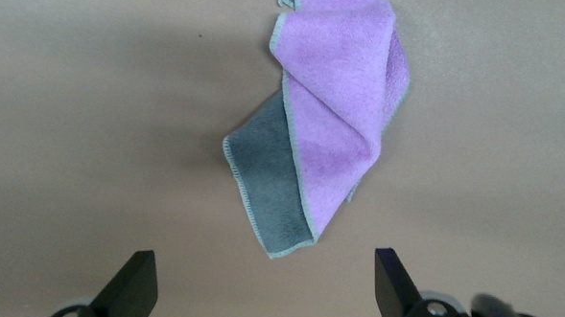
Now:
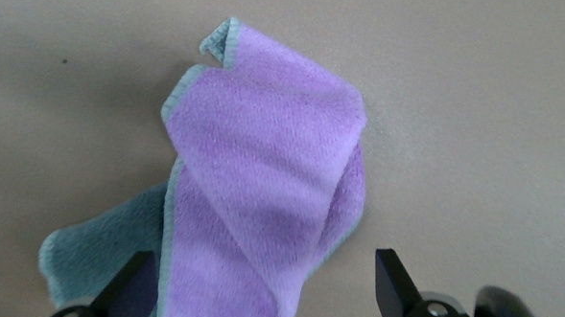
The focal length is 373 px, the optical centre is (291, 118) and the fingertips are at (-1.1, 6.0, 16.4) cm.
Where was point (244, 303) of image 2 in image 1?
[347, 152]
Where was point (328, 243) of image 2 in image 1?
[391, 104]
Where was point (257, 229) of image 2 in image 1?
[345, 99]
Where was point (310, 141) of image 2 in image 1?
[363, 38]
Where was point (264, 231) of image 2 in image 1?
[349, 100]
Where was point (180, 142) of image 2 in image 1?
[286, 61]
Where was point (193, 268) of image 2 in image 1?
[311, 140]
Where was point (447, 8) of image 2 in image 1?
out of view
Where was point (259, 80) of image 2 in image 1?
[322, 11]
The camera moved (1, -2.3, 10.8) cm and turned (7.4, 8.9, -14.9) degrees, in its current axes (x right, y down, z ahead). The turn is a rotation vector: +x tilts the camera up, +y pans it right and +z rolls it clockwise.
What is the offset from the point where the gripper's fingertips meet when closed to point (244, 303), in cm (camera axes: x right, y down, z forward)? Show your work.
In image 1: (347, 152)
Lens distortion: small
With the camera's turn undone = (347, 152) rotated by (-7.4, -8.9, 14.9) degrees = (273, 206)
Parallax in y = 206 - 303 = -97 px
Pixels from centre = 206 - 118 = 88 px
Depth = (focal length × move down - pixels from centre × move ahead) / parallax = (373 × (-2.3) - 88 × 10.8) / (-97) = (-857.9 - 950.4) / (-97) = -1808.3 / (-97) = 18.6 cm
Right of the camera = (x - centre x) × depth / focal length = (244 - 291) × 18.6 / 373 = -2.3 cm
Down from the camera = (y - centre y) × depth / focal length = (303 - 118) × 18.6 / 373 = 9.2 cm
From the fingertips = (right, down, depth) - fingertips = (-2.3, 9.2, 18.6) - (-1.1, 6.0, 16.4) = (-1.2, 3.2, 2.2) cm
Between the fingers? no
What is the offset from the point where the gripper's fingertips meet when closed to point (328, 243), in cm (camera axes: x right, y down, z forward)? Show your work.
In image 1: (391, 104)
Lens distortion: small
With the camera's turn undone = (391, 104) rotated by (-7.4, -8.9, 14.9) degrees = (326, 170)
Parallax in y = 170 - 243 = -73 px
Pixels from centre = 170 - 118 = 52 px
Depth = (focal length × move down - pixels from centre × move ahead) / parallax = (373 × (-2.3) - 52 × 10.8) / (-73) = (-857.9 - 561.6) / (-73) = -1419.5 / (-73) = 19.4 cm
Right of the camera = (x - centre x) × depth / focal length = (328 - 291) × 19.4 / 373 = 1.9 cm
Down from the camera = (y - centre y) × depth / focal length = (243 - 118) × 19.4 / 373 = 6.5 cm
From the fingertips = (right, down, depth) - fingertips = (1.9, 6.5, 19.4) - (-1.1, 6.0, 16.4) = (3.0, 0.5, 3.0) cm
Between the fingers? no
